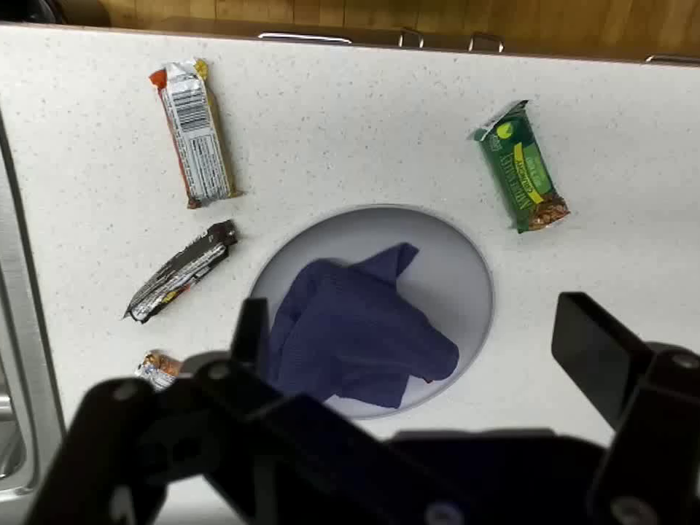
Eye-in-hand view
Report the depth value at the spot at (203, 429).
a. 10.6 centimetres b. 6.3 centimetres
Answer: a
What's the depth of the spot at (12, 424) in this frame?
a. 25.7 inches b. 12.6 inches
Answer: a
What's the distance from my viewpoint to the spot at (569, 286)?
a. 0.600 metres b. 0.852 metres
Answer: a
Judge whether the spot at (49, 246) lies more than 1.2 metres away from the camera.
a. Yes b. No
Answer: b
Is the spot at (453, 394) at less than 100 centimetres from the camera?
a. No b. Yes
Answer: b
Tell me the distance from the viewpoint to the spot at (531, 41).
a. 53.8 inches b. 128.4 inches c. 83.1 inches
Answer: a
